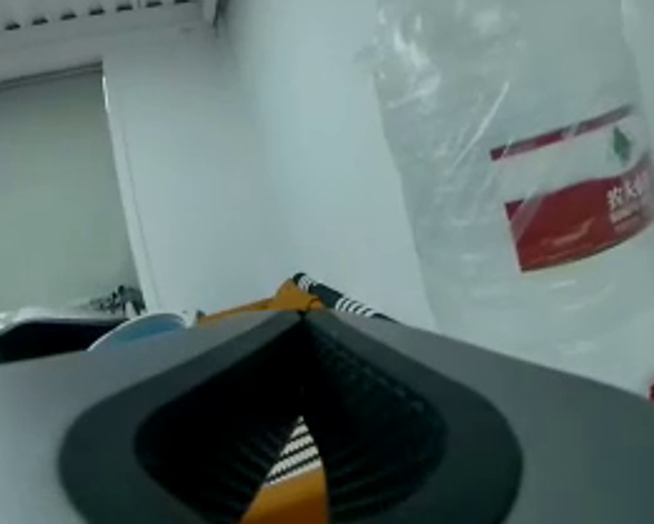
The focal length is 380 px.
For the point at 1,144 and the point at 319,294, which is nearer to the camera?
the point at 319,294

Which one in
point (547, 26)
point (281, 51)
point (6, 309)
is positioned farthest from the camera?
point (6, 309)

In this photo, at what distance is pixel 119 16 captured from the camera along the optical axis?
7.638 feet

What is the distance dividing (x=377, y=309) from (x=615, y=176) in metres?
1.292

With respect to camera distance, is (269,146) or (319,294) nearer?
(319,294)

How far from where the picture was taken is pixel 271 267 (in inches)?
116.47

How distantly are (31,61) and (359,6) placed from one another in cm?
292.5

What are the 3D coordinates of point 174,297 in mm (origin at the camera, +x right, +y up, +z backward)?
(-1133, -304, -2829)

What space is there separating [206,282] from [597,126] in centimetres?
286.0

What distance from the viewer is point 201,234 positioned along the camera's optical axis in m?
2.818

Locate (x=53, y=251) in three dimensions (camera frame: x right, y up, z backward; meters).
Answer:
(-2.184, -0.056, -2.730)

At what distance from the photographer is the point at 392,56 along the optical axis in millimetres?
309

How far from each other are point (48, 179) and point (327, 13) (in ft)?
8.981

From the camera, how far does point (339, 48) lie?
1109 millimetres

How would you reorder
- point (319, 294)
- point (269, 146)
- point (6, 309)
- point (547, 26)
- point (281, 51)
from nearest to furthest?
point (547, 26)
point (281, 51)
point (319, 294)
point (269, 146)
point (6, 309)

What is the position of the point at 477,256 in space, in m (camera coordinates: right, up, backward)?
(0.128, 0.000, -0.322)

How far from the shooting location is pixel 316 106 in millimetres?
1433

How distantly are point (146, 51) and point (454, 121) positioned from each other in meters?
3.086

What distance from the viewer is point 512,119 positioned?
257mm

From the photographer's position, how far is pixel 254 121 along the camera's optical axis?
2.511 meters

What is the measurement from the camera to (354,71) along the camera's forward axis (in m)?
1.073

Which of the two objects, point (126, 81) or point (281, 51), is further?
point (126, 81)

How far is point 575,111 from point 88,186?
3275 mm
